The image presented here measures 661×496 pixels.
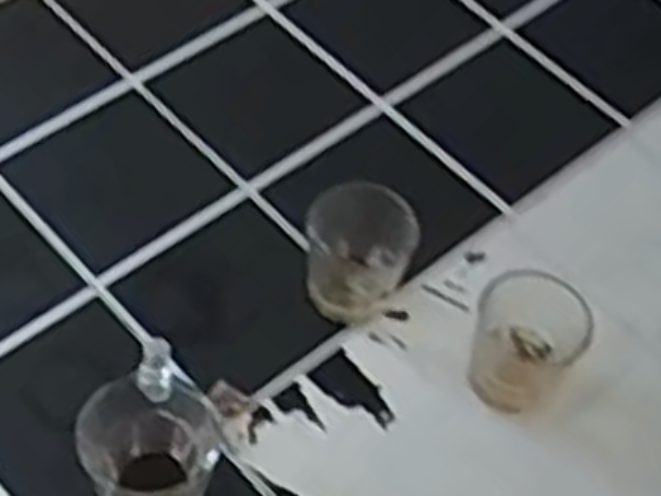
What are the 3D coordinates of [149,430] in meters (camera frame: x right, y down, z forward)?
(-0.083, 0.084, 0.530)

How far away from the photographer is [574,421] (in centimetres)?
55.0

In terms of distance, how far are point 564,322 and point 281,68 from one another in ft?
0.896

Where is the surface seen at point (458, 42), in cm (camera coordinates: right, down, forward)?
(7.9, -12.6, 74.7)

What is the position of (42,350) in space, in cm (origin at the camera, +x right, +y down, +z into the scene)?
(-13.8, 5.0, 55.7)

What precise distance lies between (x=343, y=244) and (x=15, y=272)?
0.541 feet

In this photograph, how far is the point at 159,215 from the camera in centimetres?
79.9

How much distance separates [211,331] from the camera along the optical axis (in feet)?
1.885

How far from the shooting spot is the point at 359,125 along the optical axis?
68.0 centimetres

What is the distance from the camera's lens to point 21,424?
0.531 meters

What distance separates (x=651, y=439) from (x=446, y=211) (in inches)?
6.95

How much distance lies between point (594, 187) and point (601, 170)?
14 millimetres

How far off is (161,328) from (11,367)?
2.93 inches

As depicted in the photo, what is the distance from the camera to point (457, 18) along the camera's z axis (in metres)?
0.748

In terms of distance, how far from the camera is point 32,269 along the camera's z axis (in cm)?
58.6

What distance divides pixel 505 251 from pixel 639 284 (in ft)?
0.226

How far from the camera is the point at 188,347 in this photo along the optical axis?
570 millimetres

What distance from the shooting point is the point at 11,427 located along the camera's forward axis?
1.739ft
